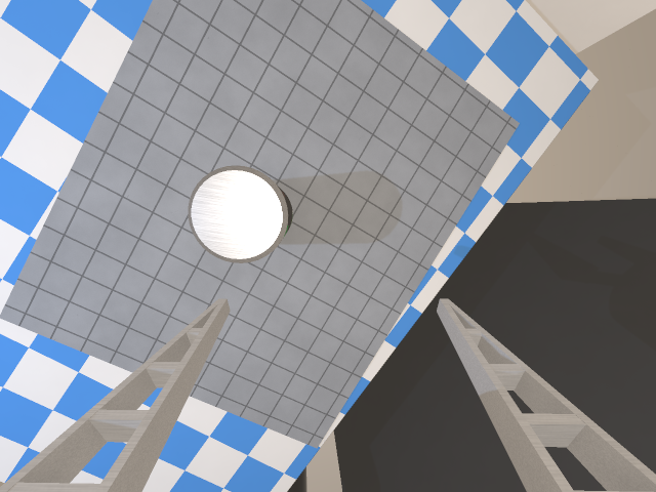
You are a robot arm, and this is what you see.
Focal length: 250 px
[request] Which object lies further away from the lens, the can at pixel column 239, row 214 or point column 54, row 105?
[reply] Point column 54, row 105
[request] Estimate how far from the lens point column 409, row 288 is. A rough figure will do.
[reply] ~33cm
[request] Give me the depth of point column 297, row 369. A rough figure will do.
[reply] ~33cm
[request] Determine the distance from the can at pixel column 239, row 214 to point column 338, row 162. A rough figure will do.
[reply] ~15cm
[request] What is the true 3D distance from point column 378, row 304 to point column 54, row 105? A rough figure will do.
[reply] ~42cm
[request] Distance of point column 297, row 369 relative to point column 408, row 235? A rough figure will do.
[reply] ~23cm
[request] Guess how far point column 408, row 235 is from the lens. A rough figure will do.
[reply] ~32cm
